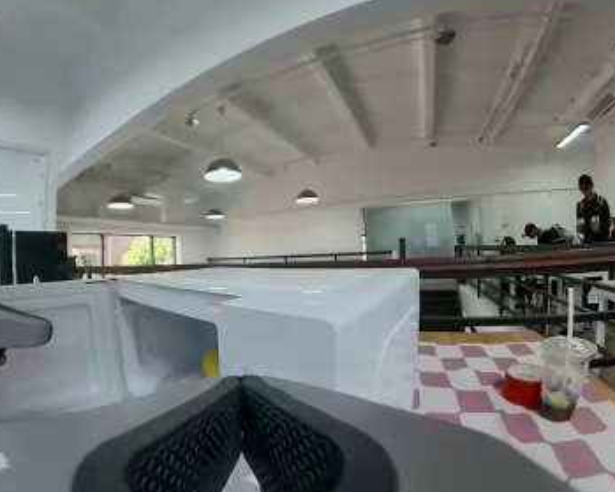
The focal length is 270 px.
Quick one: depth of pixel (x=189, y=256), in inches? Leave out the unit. 178.6
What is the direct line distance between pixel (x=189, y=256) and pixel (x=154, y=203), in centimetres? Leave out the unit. 126.2
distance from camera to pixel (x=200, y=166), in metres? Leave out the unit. 4.466
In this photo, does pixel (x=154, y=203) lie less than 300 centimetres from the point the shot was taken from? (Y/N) N.
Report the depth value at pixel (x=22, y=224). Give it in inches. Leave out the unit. 70.0
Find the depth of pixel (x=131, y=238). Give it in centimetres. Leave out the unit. 410.9
